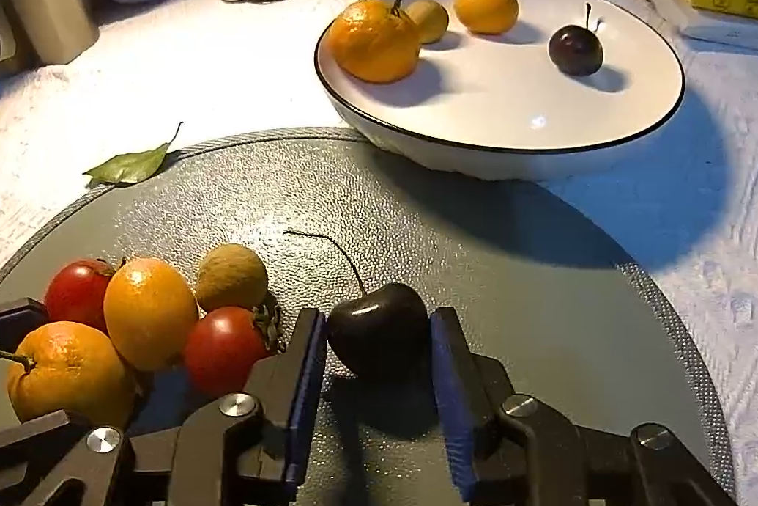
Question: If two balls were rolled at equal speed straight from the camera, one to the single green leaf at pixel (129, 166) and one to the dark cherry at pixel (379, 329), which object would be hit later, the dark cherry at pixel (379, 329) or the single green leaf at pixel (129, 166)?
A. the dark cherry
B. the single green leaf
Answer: B

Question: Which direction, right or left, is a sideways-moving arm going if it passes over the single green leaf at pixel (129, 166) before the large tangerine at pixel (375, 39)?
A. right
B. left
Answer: A

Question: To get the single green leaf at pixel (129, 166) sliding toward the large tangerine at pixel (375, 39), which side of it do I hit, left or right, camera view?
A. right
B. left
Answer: B

